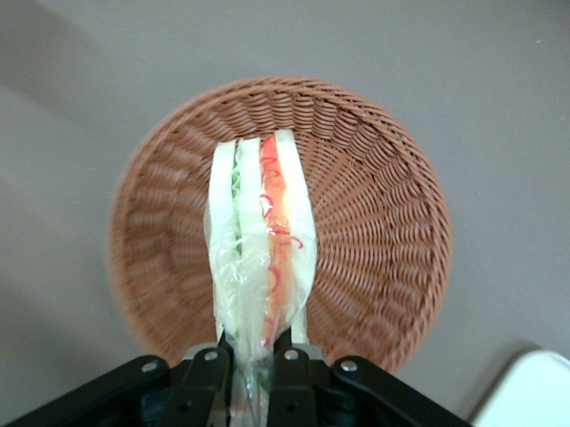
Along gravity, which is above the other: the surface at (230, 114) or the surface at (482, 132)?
The surface at (230, 114)
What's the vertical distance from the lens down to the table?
34.6 cm
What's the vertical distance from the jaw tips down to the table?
18.7 cm
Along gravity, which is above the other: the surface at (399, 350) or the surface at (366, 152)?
The surface at (399, 350)
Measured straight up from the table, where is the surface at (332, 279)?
1.7 cm
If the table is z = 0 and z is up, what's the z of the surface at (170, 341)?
4.1 cm
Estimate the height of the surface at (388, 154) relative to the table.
4.5 cm
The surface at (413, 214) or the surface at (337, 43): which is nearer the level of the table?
The surface at (337, 43)
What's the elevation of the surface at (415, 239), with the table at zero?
3.9 cm
